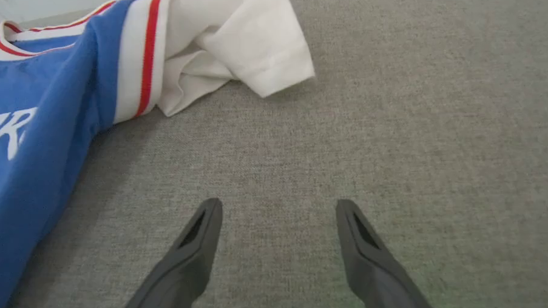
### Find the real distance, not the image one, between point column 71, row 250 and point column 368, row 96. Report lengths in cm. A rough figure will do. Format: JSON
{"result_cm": 16}

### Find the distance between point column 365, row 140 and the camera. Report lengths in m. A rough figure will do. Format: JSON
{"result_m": 0.14}

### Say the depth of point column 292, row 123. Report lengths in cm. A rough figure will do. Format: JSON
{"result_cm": 15}

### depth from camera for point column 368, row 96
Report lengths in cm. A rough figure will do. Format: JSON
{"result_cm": 16}

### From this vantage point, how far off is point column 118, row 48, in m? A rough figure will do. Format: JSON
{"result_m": 0.14}

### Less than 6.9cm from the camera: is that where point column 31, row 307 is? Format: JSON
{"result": false}

